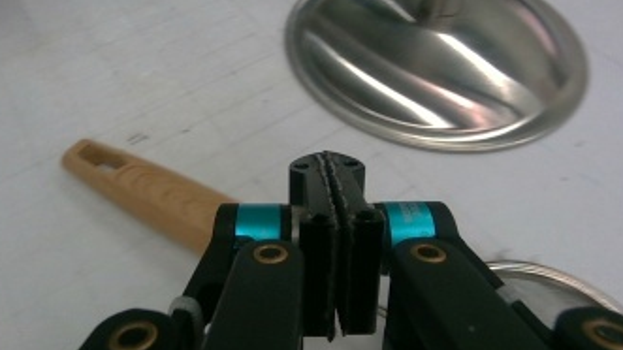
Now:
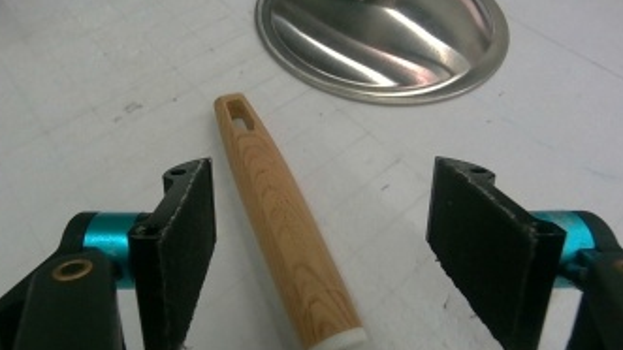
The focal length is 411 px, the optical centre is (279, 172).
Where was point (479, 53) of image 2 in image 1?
[552, 92]
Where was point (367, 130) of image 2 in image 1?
[412, 183]
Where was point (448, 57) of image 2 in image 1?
[515, 95]
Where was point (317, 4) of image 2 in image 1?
[357, 24]
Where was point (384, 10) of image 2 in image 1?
[438, 35]
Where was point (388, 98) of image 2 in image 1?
[438, 143]
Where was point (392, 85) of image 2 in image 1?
[445, 127]
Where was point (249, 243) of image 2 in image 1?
hidden
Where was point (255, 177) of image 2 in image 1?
moved
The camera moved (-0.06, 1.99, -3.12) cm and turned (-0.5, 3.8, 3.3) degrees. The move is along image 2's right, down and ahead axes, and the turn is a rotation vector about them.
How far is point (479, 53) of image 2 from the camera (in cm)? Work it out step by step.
Same point in image 1: (552, 92)
Lens distortion: small
With the camera's turn undone = (552, 92) rotated by (0.5, -3.8, -3.3) degrees = (510, 77)
Disparity in x = 510 - 479 = 31 px
Pixels from centre = 510 - 279 = 231 px
Depth = (focal length · move right - pixels from centre · move ahead) / disparity = (411 · (-0.06) - 231 · (-3.12)) / 31 = (-24.66 - (-720.72)) / 31 = 696.06 / 31 = 22.5 cm
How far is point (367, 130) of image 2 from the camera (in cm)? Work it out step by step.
Same point in image 1: (412, 183)
Lens distortion: small
With the camera's turn undone = (412, 183) rotated by (0.5, -3.8, -3.3) degrees = (383, 172)
Disparity in y = 172 - 130 = 42 px
Pixels from centre = 172 - 172 = 0 px
Depth = (focal length · move down - pixels from centre · move ahead) / disparity = (411 · 1.99 - 0 · (-3.12)) / 42 = (817.89 - 0) / 42 = 817.89 / 42 = 19.5 cm
